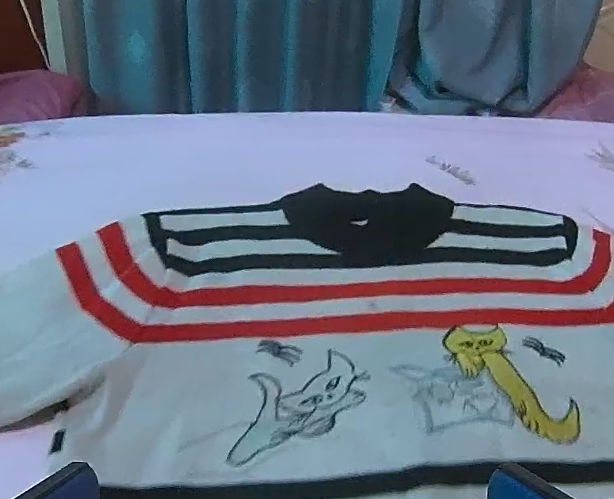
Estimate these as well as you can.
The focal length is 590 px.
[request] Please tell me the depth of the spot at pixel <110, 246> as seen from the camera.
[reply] 46.2 centimeters from the camera.
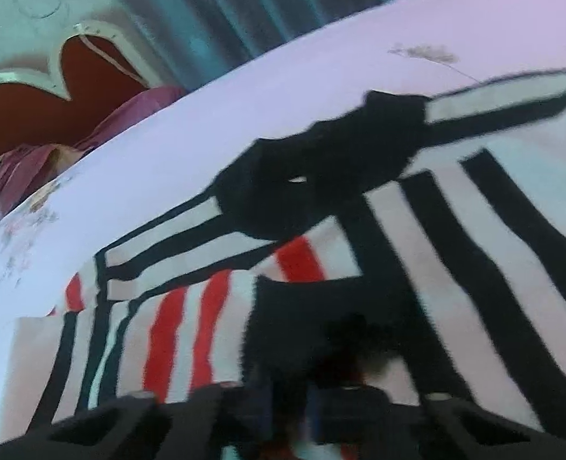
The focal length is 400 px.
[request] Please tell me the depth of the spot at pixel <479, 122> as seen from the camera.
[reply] 20.5 centimeters from the camera.
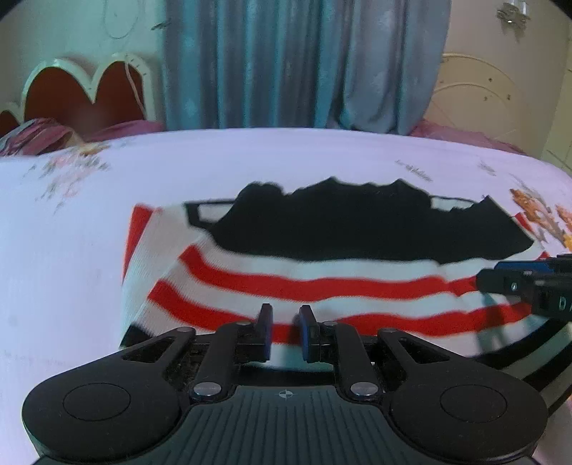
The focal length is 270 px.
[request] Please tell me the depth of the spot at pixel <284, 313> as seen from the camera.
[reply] 16.0 centimeters from the camera.
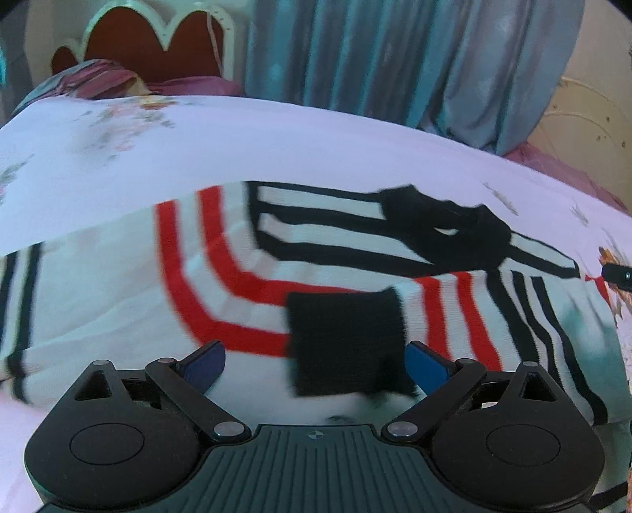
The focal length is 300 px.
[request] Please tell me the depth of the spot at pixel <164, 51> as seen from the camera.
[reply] 102.1 centimeters from the camera.
